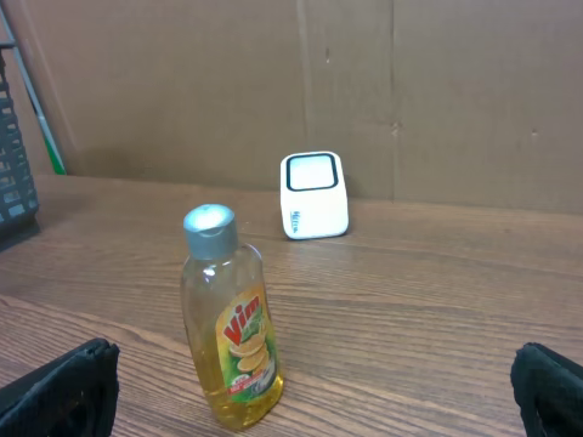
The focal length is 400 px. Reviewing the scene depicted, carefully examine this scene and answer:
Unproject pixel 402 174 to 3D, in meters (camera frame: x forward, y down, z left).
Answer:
(0.611, -0.070, -0.177)

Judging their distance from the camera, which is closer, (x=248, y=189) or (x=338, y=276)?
(x=338, y=276)

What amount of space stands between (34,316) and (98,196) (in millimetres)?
398

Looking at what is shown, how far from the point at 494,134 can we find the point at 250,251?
0.429 metres

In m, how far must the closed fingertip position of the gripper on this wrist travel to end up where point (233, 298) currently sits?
0.163

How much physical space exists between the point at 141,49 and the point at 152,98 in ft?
0.298

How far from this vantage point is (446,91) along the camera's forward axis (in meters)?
0.533

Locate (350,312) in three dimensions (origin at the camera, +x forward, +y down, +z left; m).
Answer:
(0.395, 0.095, -0.060)

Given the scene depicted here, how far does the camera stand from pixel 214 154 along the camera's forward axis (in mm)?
776

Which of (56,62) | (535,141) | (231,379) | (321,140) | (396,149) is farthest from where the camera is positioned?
(56,62)

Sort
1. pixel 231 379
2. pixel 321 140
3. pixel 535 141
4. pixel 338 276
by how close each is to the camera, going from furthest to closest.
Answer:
pixel 321 140, pixel 535 141, pixel 338 276, pixel 231 379

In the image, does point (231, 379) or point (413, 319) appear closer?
point (231, 379)

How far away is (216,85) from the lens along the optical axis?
0.706 m

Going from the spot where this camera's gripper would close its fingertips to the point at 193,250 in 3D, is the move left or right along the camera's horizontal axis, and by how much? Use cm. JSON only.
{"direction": "left", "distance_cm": 6.7}

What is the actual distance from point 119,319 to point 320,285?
0.216 meters

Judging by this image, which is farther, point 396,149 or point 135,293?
point 396,149

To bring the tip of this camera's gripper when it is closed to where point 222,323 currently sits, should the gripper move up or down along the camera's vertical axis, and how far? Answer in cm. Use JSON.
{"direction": "down", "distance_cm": 3.2}

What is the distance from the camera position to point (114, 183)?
0.879 metres

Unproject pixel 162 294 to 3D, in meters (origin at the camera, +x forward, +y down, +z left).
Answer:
(0.466, 0.087, 0.147)

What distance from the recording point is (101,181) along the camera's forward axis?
35.77 inches

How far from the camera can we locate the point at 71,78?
886mm

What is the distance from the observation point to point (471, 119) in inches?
20.96

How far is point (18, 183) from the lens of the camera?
62.1cm

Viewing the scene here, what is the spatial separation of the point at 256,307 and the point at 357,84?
432 millimetres

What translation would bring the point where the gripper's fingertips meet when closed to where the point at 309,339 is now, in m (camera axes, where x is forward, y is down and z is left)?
(0.274, 0.078, -0.009)

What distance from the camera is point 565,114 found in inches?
18.78

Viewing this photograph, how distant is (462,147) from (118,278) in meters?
0.498
